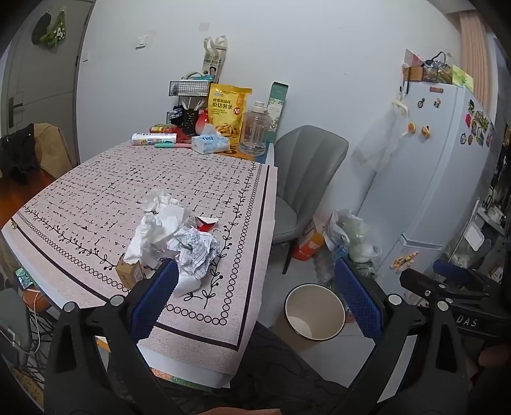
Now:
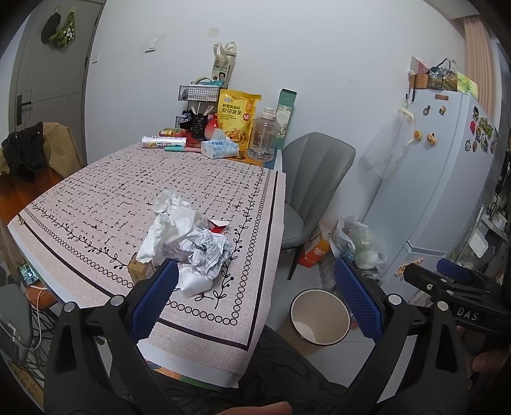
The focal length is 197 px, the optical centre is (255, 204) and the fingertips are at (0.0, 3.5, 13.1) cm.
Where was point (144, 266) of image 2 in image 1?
[131, 267]
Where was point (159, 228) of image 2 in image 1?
[145, 228]
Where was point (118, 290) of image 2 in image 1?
[108, 292]
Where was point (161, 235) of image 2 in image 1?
[147, 235]
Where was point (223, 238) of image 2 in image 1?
[210, 237]
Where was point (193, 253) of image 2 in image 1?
[180, 252]
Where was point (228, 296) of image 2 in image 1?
[217, 295]
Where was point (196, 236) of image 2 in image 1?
[182, 235]
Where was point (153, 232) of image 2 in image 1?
[139, 232]
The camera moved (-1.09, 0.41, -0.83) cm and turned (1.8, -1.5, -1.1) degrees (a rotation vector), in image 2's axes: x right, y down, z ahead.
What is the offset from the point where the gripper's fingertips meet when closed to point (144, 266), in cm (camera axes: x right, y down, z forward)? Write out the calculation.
Match in image 1: (131, 267)
Lens distortion: too large to triangulate
Estimated depth ≈ 22.3 cm
Right of the camera ≈ -14.8 cm
Down from the camera ≈ 8.2 cm
From the fingertips = (right, down, depth) - fingertips = (-14.8, 8.2, 22.3) - (0.0, 3.5, 13.1) = (-14.8, 4.7, 9.2) cm
Between the fingers? no
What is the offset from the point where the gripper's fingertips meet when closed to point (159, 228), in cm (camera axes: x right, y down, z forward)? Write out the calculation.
Match in image 1: (145, 228)
Lens distortion: too large to triangulate
Estimated depth ≈ 24.2 cm
Right of the camera ≈ -13.0 cm
Down from the camera ≈ 3.3 cm
From the fingertips = (right, down, depth) - fingertips = (-13.0, 3.3, 24.2) - (0.0, 3.5, 13.1) = (-13.0, -0.2, 11.1) cm
Between the fingers? no
